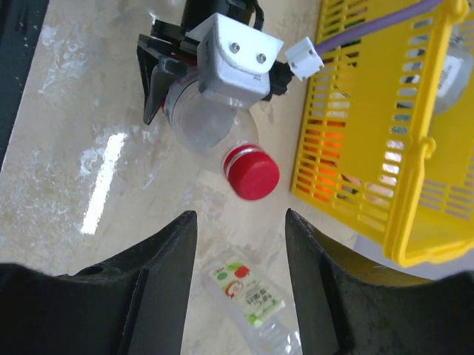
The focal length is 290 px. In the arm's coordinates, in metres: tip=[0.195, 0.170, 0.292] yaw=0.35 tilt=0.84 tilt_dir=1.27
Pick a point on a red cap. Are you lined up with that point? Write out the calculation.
Red cap: at (254, 174)
Where the gripper would land if it went straight down: (120, 151)
Gap right in the image: about 0.022 m
Gap up in the image: about 0.016 m, ignoring height (the point only appears below the landing spot because of the viewpoint)
Image right, in the arm's axes = (cos(yaw), sin(yaw)) = (cos(0.35), sin(0.35)) = (0.939, 0.343)
Image up, in the arm's axes = (-sin(yaw), cos(yaw)) = (-0.343, 0.939)
Move = gap right * image right + gap up * image up = 0.022 * (0.939, 0.343) + 0.016 * (-0.343, 0.939) = (0.015, 0.023) m
Target = tip + move = (0.195, 0.170) + (0.015, 0.023) = (0.210, 0.193) m
Length of the move = sqrt(0.015^2 + 0.023^2) = 0.027 m
Lined up (within 0.02 m)? 0.027 >= 0.02, so no
